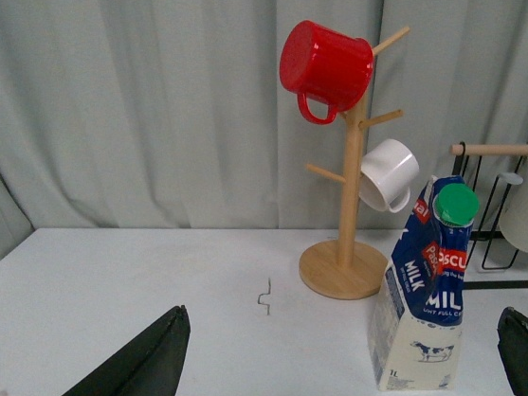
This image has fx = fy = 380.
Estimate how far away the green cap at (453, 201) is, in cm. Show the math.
Physical size ≈ 2.9 cm
Opposite edges: (441, 190), (471, 219)
Size in the image = √((471 − 441)² + (219 − 190)²) = 42 px
Depth = focal length × physical size / size in the image = 380 × 2.9 / 42 = 26.2 cm
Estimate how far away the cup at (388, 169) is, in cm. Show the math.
Physical size ≈ 8.9 cm
Opposite edges: (375, 209), (398, 141)
Size in the image = √((398 − 375)² + (209 − 141)²) = 72 px
Depth = focal length × physical size / size in the image = 380 × 8.9 / 72 = 47.0 cm
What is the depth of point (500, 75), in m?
0.485
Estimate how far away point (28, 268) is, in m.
0.527
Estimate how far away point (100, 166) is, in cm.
52.3
